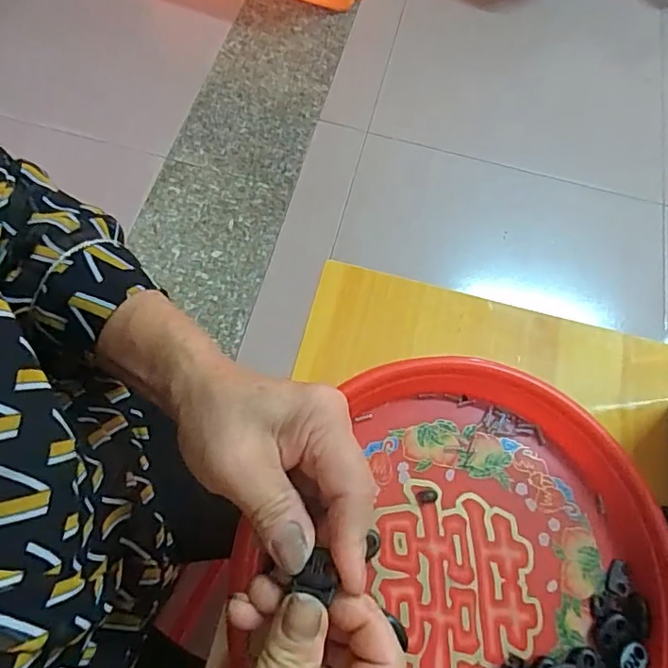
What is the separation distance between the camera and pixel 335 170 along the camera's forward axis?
1001mm

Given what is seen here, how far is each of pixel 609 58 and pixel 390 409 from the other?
1.322 meters

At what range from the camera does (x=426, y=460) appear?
0.336 meters

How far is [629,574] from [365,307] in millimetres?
225

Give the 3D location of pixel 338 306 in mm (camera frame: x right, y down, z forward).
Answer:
(5, -23, 377)

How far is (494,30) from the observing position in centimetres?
125.2

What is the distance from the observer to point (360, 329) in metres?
0.377

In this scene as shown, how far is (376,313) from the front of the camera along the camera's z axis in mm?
377

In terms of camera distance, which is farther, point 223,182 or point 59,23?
point 59,23

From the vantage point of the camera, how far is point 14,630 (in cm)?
21.5

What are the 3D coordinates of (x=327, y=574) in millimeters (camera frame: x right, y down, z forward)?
(-1, 96, 233)

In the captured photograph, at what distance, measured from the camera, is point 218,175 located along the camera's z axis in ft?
3.265

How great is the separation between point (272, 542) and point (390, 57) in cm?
142.1

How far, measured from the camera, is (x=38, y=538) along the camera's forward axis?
8.74 inches

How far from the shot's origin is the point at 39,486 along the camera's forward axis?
0.730 ft

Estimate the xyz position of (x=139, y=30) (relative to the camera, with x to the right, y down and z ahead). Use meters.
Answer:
(-0.480, -0.759, 1.260)

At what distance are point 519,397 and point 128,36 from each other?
1.393 meters

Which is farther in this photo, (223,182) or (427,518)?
(223,182)

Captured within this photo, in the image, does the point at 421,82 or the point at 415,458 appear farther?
the point at 421,82

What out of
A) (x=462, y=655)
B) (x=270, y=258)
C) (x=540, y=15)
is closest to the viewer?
(x=462, y=655)

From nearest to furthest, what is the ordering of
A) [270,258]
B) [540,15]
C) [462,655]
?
[462,655], [270,258], [540,15]

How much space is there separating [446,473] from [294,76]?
1.024m

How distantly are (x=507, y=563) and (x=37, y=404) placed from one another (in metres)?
0.261
